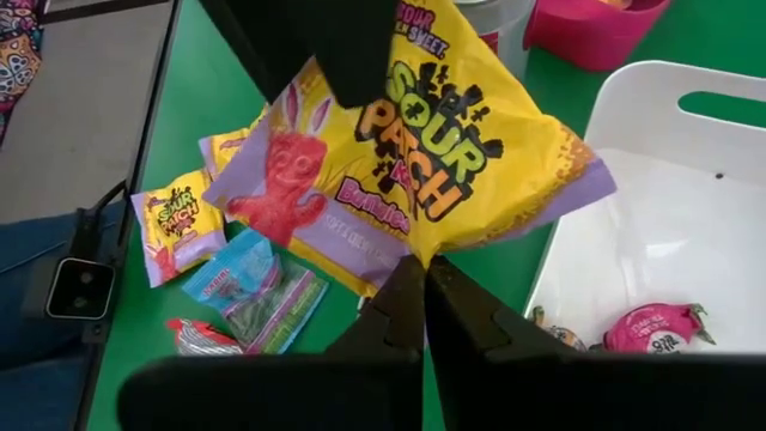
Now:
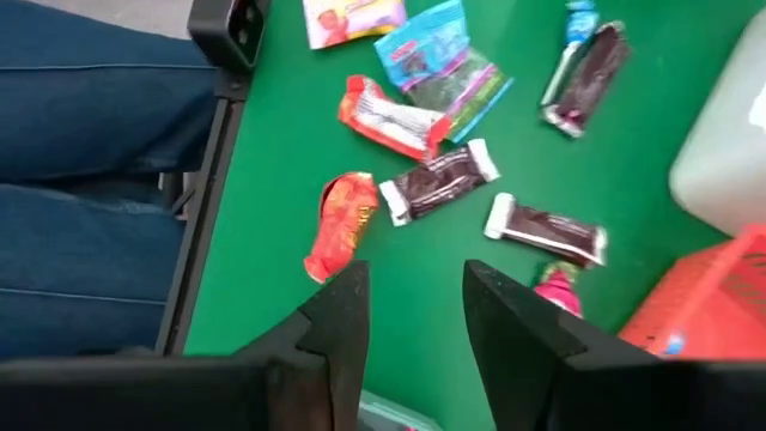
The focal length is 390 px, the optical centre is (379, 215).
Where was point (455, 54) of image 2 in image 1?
[265, 273]
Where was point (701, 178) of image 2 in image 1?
hidden
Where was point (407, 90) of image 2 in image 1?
[226, 317]
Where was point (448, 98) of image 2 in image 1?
[263, 320]
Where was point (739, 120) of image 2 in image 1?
hidden
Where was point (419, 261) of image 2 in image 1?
out of view
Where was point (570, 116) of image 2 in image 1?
hidden
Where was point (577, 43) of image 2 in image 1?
hidden
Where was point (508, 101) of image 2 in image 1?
[327, 306]
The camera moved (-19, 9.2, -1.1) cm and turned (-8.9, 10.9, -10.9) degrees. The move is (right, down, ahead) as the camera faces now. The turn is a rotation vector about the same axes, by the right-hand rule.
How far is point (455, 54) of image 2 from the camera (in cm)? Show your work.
Same point in image 1: (265, 273)
Lens distortion: small
With the camera's turn undone = (265, 273) rotated by (8.9, -10.9, 10.9) degrees = (176, 183)
Disparity in x = 176 - 455 = -279 px
Pixels from centre = 176 - 379 = -203 px
Depth = (focal length · move right - pixels from centre · move ahead) / disparity = (390 · (-19) - (-203) · (-1.1)) / (-279) = (-7410 - 223.3) / (-279) = -7633.3 / (-279) = 27.4 cm
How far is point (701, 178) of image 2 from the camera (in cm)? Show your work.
Same point in image 1: hidden, so can't triangulate
Depth ≈ 23.9 cm
